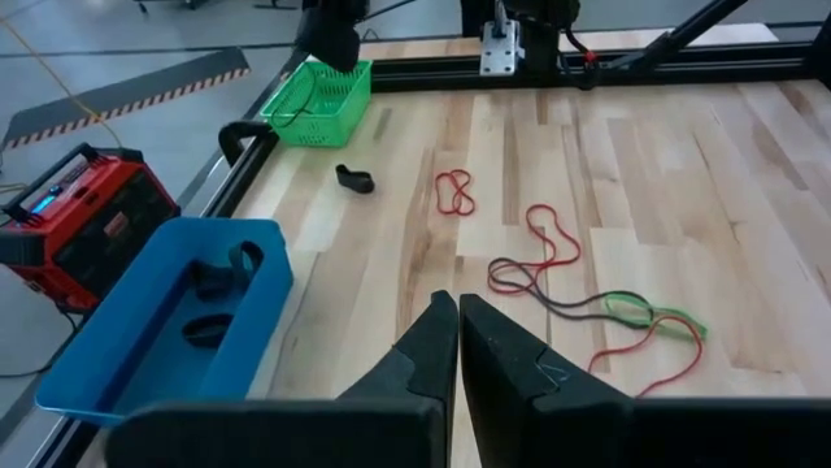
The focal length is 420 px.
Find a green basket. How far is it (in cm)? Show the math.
Pixel: (316, 117)
Edges: (266, 104), (366, 104)
Size in pixels = 366 - 266 = 100 px
Physical size ≈ 13.5 cm
Depth = focal length · physical size / size in pixels = 420 · 13.5 / 100 = 56.7 cm
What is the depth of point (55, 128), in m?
2.565
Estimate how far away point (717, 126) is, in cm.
50.5
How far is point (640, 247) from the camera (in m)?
0.398
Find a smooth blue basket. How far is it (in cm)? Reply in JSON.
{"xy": [127, 365], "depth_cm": 36.1}
